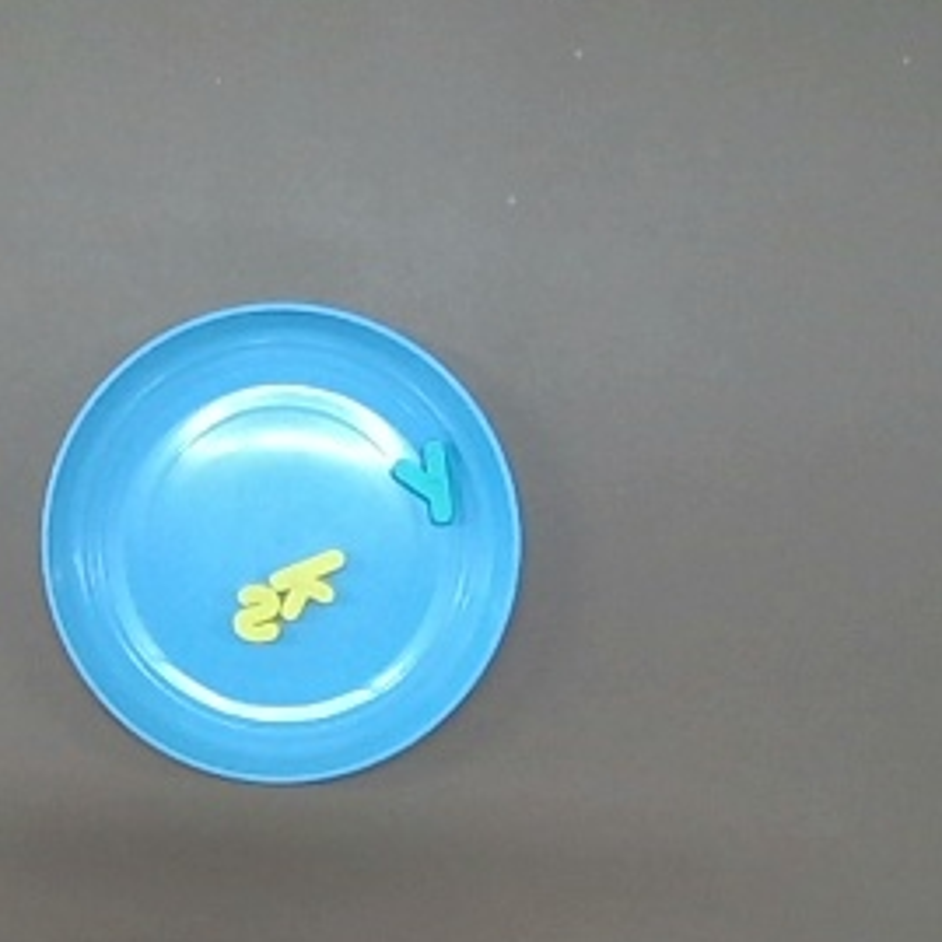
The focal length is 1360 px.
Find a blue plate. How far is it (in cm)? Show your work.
Location: (281, 509)
Edges: (43, 544), (520, 544)
Apparent span = 520 - 43 = 477 px
Actual span ≈ 19.8 cm
Depth = focal length × actual span / apparent span = 1360 × 19.8 / 477 = 56.5 cm
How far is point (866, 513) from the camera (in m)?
0.58
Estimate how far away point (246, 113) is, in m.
0.56
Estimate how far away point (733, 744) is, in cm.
59.2
